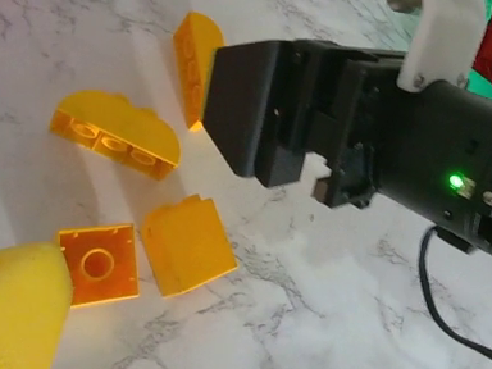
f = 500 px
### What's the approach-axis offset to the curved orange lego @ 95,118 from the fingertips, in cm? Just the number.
14

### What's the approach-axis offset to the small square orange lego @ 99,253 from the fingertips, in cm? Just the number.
9

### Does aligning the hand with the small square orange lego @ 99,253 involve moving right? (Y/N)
N

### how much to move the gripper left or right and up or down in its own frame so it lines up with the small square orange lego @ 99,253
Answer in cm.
10 to the left, 8 down

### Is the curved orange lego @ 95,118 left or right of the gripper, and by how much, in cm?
11 to the left

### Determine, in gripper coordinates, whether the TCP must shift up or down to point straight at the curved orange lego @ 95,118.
down

